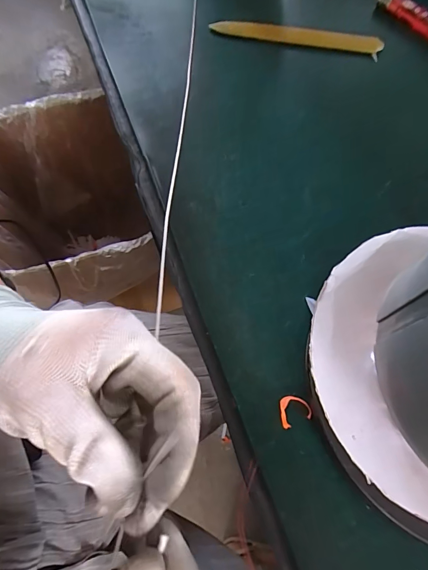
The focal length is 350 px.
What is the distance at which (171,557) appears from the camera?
15.1 cm

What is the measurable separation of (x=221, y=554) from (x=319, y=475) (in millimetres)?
325

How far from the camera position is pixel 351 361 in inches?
9.12

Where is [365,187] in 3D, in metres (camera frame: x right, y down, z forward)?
(0.124, -0.080, 0.307)

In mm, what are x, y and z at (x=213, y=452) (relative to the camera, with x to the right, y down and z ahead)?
(-2, 444, 906)

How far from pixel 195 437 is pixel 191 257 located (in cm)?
15.2

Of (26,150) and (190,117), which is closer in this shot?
(190,117)

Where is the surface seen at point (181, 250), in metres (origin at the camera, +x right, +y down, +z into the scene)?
(-0.025, -0.025, 0.271)

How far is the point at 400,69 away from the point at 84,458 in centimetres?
43.2

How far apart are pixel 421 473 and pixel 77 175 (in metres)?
0.899

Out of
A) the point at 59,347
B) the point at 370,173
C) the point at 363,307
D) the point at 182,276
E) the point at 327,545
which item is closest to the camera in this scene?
the point at 59,347

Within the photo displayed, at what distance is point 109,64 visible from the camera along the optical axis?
0.349 meters

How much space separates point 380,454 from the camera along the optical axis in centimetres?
20.9

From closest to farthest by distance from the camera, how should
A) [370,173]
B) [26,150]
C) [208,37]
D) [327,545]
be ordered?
[327,545] → [370,173] → [208,37] → [26,150]

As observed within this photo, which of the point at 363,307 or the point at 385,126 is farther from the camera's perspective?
the point at 385,126

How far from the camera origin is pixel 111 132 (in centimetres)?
78.4

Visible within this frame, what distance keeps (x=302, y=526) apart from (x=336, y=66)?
396 millimetres

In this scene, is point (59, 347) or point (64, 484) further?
point (64, 484)

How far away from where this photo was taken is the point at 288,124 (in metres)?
0.332

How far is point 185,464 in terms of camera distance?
0.448 ft

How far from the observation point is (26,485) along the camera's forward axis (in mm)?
232

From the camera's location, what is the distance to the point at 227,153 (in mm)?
317

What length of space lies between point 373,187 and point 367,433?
0.198m
